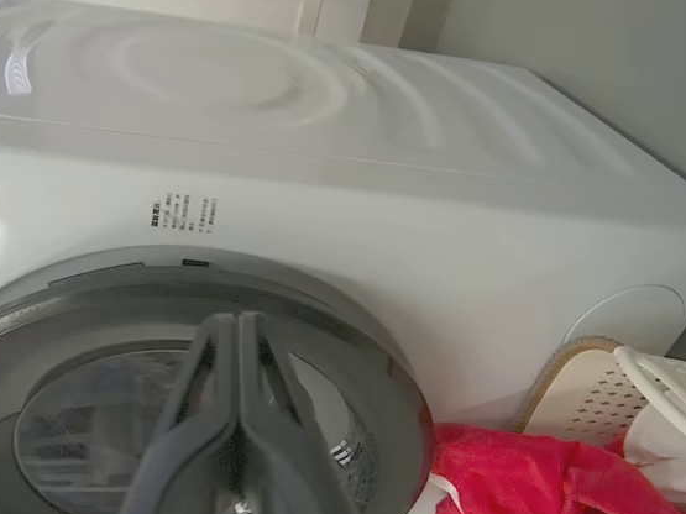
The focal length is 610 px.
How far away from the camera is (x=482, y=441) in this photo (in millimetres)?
594

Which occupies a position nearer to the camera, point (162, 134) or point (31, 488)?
point (162, 134)

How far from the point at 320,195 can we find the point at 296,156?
0.177 feet

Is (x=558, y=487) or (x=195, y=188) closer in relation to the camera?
(x=195, y=188)

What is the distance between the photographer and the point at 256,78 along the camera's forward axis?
65.6cm

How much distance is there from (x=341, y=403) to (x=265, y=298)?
0.14 m

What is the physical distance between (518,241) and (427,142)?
127 millimetres

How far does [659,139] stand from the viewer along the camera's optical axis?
0.71 meters

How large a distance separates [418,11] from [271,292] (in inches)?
36.86

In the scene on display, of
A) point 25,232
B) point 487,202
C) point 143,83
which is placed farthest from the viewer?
point 143,83

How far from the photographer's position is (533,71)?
940 mm

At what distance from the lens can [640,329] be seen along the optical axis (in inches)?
23.81

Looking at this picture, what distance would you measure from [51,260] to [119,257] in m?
0.06

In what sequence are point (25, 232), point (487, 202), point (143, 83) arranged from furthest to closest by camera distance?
1. point (143, 83)
2. point (487, 202)
3. point (25, 232)

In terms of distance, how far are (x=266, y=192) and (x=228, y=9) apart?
3.402 ft

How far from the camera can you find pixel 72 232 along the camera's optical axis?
17.42 inches

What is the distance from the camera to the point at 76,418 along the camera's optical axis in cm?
53.7

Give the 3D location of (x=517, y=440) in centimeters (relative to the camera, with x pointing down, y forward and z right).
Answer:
(16.6, 58.2, 15.3)

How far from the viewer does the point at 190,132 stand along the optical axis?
1.625 feet

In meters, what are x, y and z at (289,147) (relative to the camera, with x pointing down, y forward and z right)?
(-0.090, 0.510, -0.045)

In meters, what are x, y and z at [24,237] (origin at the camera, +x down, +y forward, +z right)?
(-0.016, 0.435, -0.245)

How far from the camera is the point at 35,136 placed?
0.43 metres

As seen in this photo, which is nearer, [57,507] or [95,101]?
[95,101]
